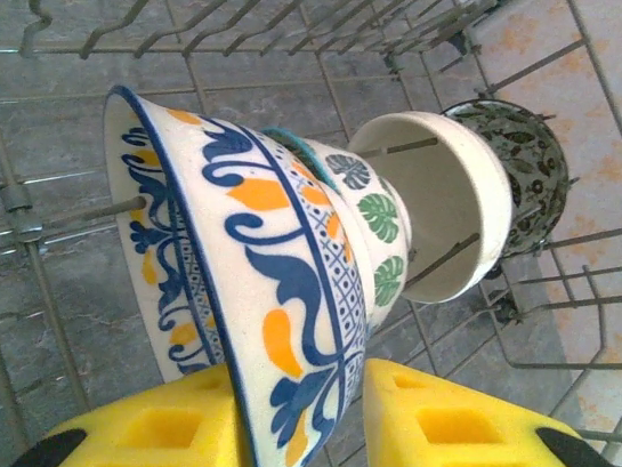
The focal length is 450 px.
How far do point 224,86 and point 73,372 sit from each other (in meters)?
0.21

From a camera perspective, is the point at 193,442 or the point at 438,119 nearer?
the point at 193,442

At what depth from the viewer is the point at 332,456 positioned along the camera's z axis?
295mm

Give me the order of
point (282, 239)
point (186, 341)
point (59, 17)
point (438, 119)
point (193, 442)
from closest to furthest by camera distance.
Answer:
point (193, 442) < point (282, 239) < point (186, 341) < point (438, 119) < point (59, 17)

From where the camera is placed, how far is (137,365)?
24.1 centimetres

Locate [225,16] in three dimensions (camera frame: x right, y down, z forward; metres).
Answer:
(-0.066, -0.166, 0.333)

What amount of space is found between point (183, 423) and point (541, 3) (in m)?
0.67

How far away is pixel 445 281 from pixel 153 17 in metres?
0.26

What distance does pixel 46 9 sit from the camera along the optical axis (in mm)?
255

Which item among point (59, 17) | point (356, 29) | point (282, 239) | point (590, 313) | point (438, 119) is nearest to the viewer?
point (282, 239)

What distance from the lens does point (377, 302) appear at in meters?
0.18

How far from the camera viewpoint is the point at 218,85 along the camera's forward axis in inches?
12.43

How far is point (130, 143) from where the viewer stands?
0.14 metres

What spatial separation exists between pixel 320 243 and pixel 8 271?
0.20 m

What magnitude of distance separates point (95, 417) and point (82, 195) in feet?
0.67

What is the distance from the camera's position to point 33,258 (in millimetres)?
191

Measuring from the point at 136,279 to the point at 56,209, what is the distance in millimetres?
98

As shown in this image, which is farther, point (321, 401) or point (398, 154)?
point (398, 154)

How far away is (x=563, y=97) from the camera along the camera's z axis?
546 millimetres

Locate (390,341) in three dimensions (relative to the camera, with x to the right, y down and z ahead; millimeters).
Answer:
(62, 85, 353)

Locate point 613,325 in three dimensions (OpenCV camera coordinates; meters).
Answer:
(0.352, 0.108, 0.522)

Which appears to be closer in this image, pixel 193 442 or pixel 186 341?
pixel 193 442

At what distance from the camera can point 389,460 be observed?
71 millimetres
